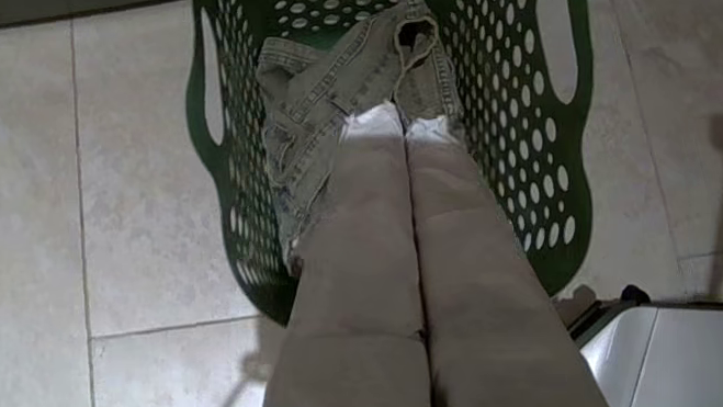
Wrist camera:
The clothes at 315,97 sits 80.2cm from the camera.
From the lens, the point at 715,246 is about 89.0cm away.
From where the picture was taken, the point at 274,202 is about 81.0cm away.
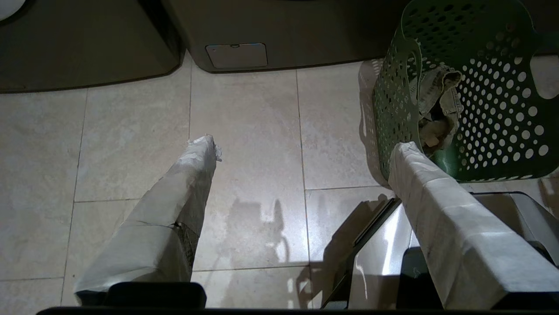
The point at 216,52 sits 82.6cm from the camera.
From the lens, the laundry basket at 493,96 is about 69.3cm away.
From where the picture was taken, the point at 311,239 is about 82.4cm away.
